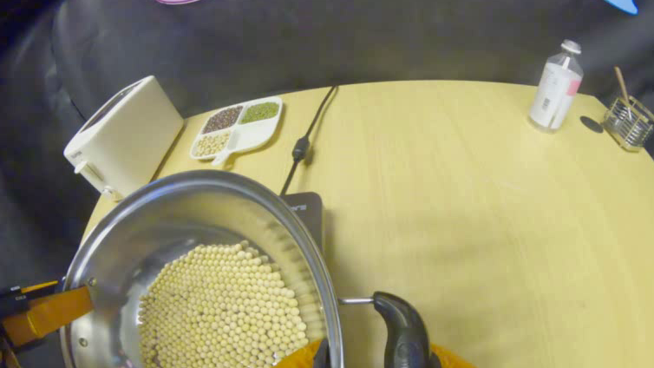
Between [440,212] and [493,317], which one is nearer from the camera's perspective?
[493,317]

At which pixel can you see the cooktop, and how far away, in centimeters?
(309, 210), 26.3 centimeters

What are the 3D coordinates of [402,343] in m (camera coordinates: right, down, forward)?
(0.031, 0.078, 0.100)

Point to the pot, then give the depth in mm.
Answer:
(160, 224), 231 mm

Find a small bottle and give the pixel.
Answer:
(557, 86)

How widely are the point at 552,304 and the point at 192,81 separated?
0.69 metres

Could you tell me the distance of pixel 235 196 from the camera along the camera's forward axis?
19.5 cm

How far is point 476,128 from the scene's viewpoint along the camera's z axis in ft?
1.27

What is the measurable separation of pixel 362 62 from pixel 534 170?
0.37 m

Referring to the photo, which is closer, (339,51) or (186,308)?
(186,308)

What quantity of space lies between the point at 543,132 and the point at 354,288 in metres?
0.42

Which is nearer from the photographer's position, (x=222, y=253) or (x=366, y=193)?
(x=222, y=253)

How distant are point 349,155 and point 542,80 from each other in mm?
344

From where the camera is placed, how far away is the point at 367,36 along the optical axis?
0.43m

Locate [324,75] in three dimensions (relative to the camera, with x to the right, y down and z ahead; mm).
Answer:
(-11, -242, 512)

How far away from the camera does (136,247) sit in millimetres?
229

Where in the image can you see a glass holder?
(628, 122)

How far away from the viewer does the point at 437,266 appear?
25.2 cm

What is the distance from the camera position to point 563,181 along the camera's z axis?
29.2 centimetres

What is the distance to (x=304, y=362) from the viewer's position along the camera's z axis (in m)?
0.11

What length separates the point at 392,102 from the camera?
461 mm
